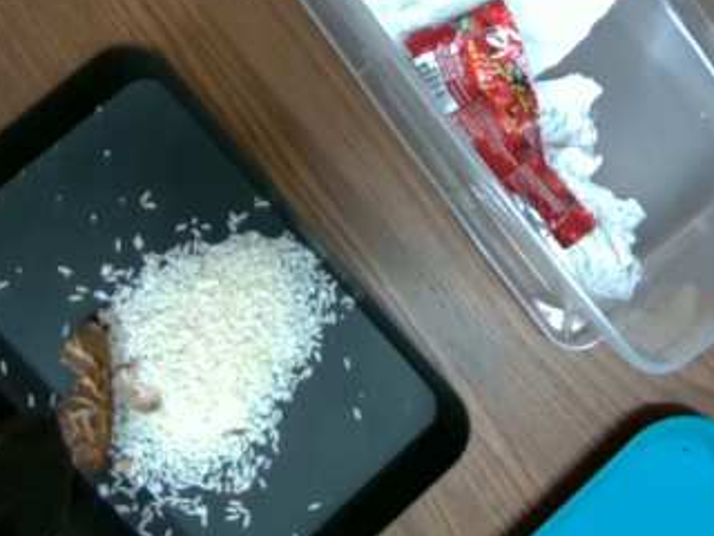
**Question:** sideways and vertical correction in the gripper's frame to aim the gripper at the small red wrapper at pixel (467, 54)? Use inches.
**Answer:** 1.0 inches to the right and 1.1 inches down

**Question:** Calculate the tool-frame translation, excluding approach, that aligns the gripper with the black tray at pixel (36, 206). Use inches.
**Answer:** 7.8 inches to the left and 3.9 inches down

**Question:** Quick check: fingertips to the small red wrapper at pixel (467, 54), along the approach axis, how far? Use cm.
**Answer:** ~30.2 centimetres

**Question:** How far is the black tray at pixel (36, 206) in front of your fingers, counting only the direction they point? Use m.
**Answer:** ~0.262 metres

